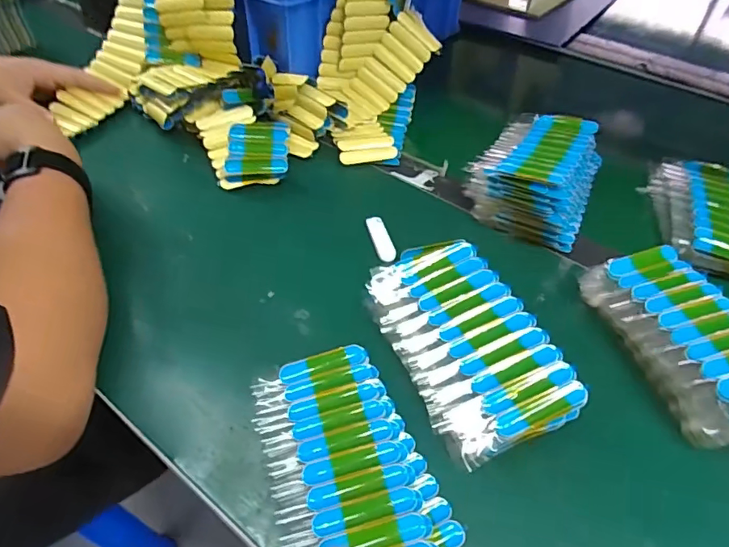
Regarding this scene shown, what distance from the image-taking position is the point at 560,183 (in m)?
0.45

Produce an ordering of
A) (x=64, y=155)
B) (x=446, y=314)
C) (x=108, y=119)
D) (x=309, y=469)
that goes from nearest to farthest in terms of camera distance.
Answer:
(x=309, y=469) → (x=446, y=314) → (x=64, y=155) → (x=108, y=119)

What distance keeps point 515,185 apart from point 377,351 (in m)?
0.20

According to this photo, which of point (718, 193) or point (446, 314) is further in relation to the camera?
point (718, 193)

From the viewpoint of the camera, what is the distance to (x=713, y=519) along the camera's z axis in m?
0.31

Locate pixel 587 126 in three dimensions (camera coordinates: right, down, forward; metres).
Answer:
(0.238, -0.157, 0.543)

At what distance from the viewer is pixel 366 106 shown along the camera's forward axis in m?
0.63

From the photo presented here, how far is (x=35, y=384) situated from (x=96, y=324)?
7.8 cm

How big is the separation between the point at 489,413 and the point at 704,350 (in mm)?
163

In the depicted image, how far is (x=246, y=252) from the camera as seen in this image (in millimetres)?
527

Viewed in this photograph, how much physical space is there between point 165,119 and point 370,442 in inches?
17.35

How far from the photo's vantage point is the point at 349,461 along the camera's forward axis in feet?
1.02

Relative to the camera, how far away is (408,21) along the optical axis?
2.047 feet

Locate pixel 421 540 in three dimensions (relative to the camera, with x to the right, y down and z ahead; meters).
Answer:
(0.032, 0.151, 0.277)

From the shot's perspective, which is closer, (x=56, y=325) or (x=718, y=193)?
(x=56, y=325)

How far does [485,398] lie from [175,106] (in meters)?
0.46

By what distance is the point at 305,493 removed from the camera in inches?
11.85

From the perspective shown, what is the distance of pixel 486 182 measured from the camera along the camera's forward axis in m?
0.48

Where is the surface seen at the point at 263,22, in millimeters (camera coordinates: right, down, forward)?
(-117, -290, 594)

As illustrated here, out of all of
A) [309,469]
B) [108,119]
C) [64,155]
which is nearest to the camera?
[309,469]

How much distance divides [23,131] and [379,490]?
42.7 cm

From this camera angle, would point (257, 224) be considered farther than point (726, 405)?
Yes

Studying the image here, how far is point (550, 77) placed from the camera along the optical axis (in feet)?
3.51
